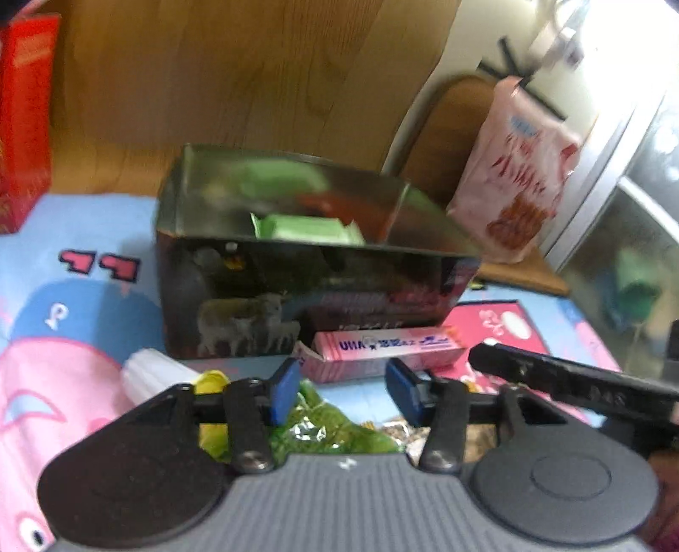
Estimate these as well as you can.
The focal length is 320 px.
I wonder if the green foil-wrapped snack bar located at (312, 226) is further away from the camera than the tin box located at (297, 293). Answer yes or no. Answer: yes
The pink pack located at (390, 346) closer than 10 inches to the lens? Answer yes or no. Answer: yes
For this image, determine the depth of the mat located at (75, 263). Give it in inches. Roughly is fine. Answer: about 7 inches
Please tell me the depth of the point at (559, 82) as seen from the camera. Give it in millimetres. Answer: about 338 millimetres
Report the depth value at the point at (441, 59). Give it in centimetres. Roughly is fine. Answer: about 27 centimetres
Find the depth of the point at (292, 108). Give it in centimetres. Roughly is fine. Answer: about 29 centimetres
